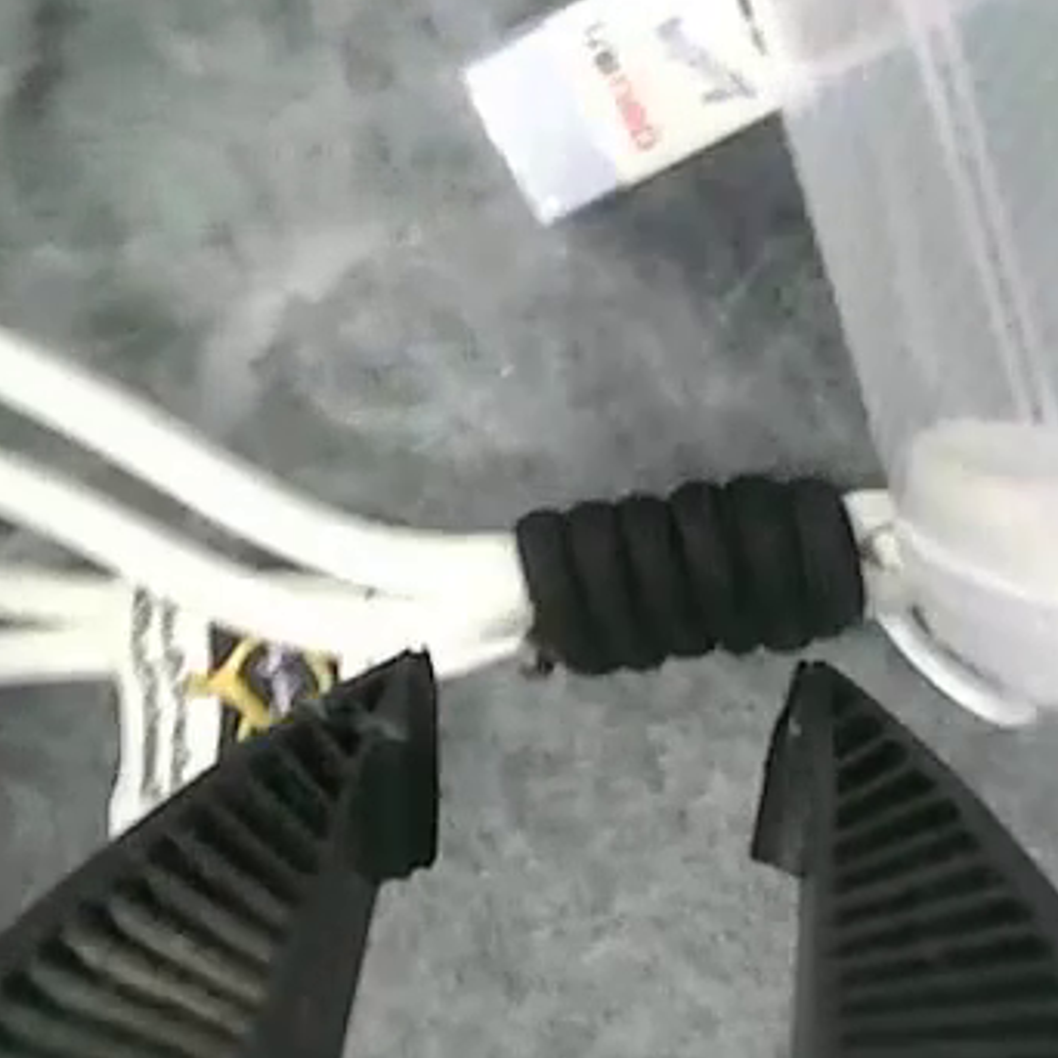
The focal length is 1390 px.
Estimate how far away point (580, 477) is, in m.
0.145
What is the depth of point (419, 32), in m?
0.133
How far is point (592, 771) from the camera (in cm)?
15.6
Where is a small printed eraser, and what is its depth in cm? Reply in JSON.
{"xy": [629, 81], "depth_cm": 13.0}
